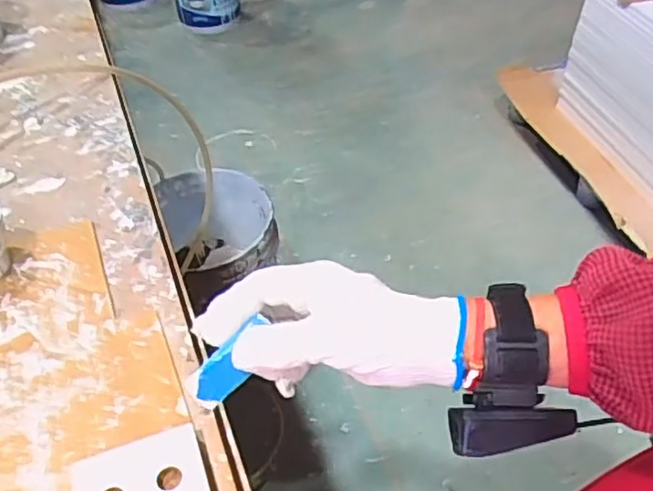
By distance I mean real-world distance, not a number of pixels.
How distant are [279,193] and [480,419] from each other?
57.45 inches

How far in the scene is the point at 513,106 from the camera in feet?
6.305

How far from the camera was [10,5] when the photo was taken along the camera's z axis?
872mm

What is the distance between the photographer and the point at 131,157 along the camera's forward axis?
1.947ft

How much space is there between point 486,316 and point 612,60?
53.48 inches

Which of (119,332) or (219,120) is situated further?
(219,120)

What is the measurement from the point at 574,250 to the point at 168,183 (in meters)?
0.987

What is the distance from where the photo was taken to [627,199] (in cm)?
145.9

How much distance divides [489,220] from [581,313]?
4.471 ft

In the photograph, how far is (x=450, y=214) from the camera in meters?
1.690

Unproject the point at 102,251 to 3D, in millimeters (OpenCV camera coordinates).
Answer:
(-185, 5, 503)

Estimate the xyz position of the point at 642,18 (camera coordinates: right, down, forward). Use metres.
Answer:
(0.748, -0.536, 1.461)

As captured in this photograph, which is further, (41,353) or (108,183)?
(108,183)

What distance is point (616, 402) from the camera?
0.330 m

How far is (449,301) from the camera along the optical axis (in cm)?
36.0

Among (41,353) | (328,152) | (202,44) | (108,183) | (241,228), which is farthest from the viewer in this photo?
(202,44)

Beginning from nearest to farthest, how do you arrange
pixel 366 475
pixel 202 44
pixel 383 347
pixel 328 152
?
pixel 383 347
pixel 366 475
pixel 328 152
pixel 202 44

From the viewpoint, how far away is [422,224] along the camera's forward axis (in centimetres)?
167.0

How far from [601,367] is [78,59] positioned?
68.0cm

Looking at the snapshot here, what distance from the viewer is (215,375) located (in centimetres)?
35.9

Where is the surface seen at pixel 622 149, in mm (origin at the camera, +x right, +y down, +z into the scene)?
(710, -231, 1481)

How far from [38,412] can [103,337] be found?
0.066m
